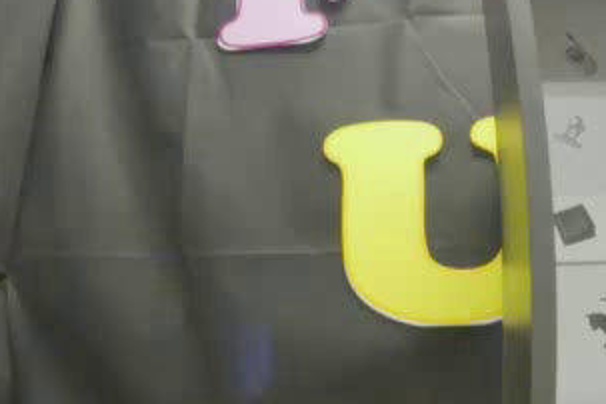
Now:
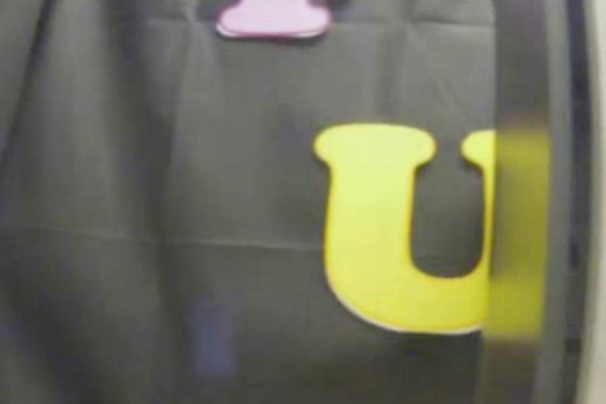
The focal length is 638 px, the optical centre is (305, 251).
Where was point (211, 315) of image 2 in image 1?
[234, 325]
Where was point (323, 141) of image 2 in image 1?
[330, 142]
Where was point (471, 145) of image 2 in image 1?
[478, 131]
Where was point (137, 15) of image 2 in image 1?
[139, 38]
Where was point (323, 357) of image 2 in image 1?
[349, 359]
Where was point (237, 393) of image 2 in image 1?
[266, 402]
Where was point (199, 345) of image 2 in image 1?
[225, 356]
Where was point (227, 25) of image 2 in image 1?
[226, 39]
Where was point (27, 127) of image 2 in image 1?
[41, 155]
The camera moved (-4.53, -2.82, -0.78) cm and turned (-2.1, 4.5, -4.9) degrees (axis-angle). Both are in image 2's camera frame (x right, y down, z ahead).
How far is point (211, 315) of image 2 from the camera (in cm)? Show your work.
In image 1: (234, 325)
Lens distortion: too large to triangulate
Estimated depth ≈ 92.9 cm
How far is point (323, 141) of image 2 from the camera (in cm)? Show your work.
In image 1: (330, 142)
Lens distortion: too large to triangulate
Estimated depth ≈ 94.2 cm
